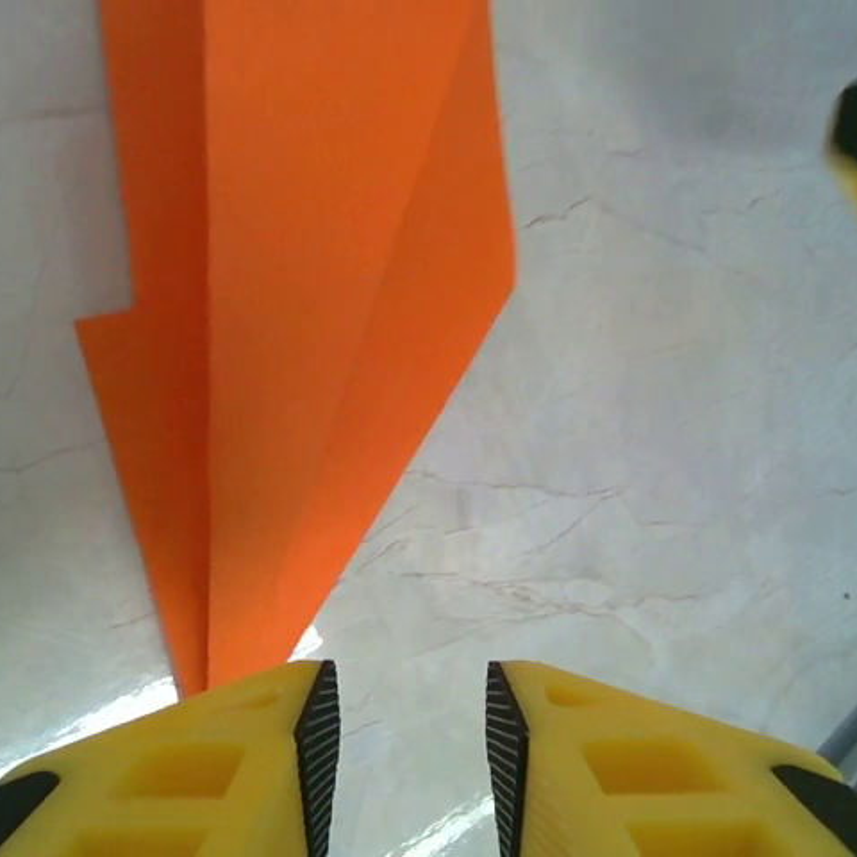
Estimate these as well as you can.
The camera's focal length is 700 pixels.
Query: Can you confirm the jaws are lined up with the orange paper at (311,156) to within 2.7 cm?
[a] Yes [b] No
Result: [b]
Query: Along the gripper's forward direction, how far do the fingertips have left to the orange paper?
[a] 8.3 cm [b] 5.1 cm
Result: [a]
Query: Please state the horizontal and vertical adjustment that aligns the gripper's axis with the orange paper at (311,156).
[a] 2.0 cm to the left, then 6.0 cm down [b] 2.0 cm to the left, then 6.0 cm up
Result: [b]
